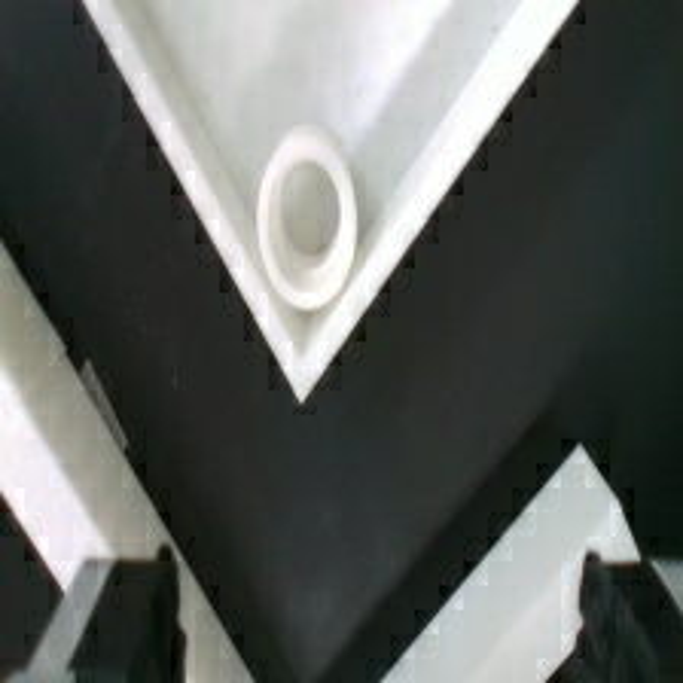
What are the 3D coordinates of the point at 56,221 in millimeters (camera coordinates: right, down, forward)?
(-108, -24, 181)

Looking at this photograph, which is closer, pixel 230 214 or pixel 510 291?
pixel 230 214

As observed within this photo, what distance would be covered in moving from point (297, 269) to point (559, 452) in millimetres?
120

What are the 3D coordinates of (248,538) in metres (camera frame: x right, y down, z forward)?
(-0.042, 0.049, 0.206)

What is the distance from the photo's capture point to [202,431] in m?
0.20

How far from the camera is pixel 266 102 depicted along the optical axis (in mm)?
176

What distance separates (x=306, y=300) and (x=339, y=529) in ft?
0.23

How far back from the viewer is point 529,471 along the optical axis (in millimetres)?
206

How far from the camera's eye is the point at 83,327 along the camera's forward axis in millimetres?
188

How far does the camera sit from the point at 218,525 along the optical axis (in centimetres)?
20.4

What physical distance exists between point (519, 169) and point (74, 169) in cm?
16.6

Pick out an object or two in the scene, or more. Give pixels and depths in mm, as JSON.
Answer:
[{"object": "tray", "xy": [428, 184], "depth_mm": 156}, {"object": "round socket", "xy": [306, 221], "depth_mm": 184}]

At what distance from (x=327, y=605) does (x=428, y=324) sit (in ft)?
0.27

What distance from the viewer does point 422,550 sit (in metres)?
0.21

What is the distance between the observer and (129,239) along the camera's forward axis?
183 mm

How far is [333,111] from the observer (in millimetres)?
178
